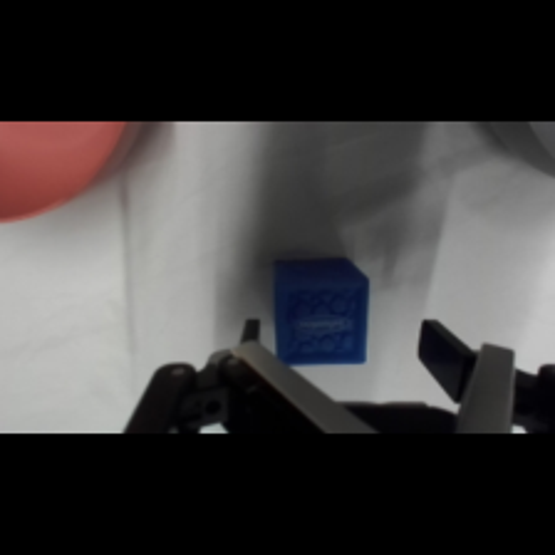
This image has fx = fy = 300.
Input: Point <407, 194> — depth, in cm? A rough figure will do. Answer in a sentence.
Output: Point <407, 194> lies at roughly 21 cm from the camera.
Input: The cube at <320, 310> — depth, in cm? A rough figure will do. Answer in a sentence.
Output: The cube at <320, 310> lies at roughly 18 cm from the camera.
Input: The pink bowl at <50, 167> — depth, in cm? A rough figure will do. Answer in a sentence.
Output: The pink bowl at <50, 167> lies at roughly 20 cm from the camera.
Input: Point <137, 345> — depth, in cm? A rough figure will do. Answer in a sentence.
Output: Point <137, 345> lies at roughly 24 cm from the camera.
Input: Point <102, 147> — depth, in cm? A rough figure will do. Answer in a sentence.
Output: Point <102, 147> lies at roughly 19 cm from the camera.
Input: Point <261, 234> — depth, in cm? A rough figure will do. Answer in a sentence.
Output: Point <261, 234> lies at roughly 22 cm from the camera.
